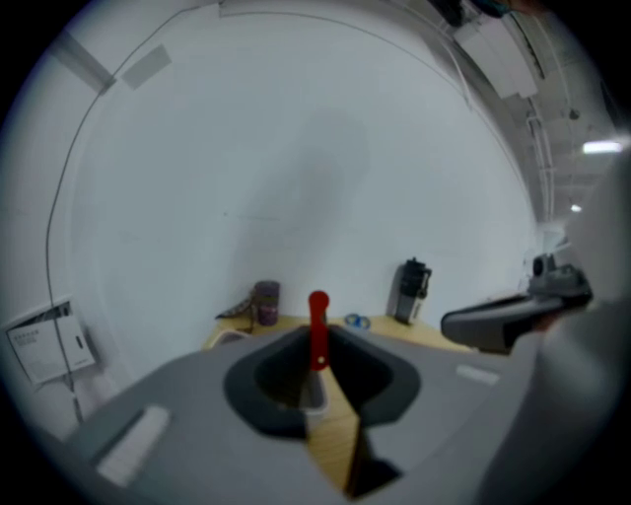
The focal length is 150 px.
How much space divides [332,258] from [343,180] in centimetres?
20.9

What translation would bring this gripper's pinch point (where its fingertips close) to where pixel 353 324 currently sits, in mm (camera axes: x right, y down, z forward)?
(89, 134, 253)

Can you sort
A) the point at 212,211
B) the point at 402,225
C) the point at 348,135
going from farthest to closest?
the point at 402,225
the point at 348,135
the point at 212,211

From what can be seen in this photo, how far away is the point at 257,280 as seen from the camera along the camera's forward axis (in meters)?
0.345

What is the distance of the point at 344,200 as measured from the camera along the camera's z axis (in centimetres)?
37.0

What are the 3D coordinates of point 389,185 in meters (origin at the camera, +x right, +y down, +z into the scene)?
(0.218, -0.199, 0.395)

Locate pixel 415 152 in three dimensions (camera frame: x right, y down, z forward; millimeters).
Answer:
(345, -351, 404)

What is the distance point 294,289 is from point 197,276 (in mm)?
247

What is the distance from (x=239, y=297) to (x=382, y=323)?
402mm

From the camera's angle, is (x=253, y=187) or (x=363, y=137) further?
(x=363, y=137)

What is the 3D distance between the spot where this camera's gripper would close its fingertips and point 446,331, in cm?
11.2

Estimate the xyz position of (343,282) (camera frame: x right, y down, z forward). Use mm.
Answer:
(73, 82, 396)

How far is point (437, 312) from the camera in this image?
52.2cm

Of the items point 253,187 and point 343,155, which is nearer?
point 253,187

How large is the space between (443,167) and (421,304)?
543 millimetres

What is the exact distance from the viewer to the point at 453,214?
478mm

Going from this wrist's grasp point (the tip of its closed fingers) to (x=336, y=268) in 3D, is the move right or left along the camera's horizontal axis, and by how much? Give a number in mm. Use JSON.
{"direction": "right", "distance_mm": 45}

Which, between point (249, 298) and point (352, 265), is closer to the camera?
point (249, 298)

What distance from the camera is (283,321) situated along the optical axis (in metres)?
0.348

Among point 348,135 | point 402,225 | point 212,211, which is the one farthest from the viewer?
point 402,225

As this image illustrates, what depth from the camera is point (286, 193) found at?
33.7cm

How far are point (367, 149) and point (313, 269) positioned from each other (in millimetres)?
375

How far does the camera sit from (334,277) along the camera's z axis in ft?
1.275

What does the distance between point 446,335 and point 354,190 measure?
36.5cm

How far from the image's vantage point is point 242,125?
0.288 m

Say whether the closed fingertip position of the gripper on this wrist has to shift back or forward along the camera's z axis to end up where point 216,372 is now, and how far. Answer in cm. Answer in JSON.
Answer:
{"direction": "back", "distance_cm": 7.0}

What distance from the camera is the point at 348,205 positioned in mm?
374
